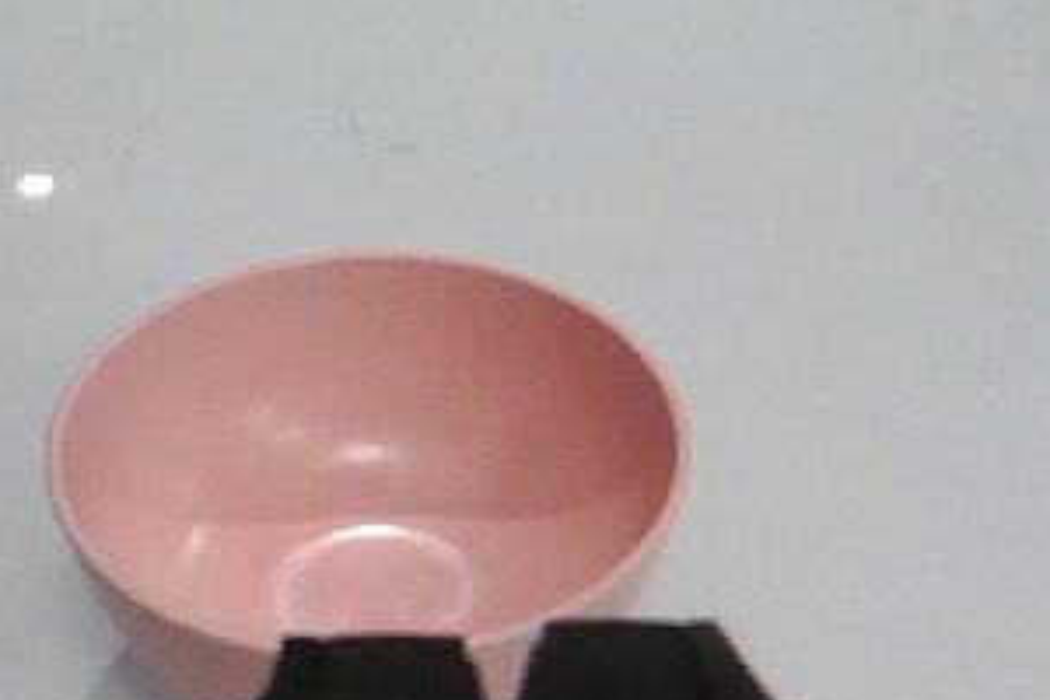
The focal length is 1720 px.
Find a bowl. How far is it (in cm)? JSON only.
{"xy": [351, 442], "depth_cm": 41.8}
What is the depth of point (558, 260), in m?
0.524
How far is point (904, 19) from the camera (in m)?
0.668
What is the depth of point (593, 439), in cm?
38.7
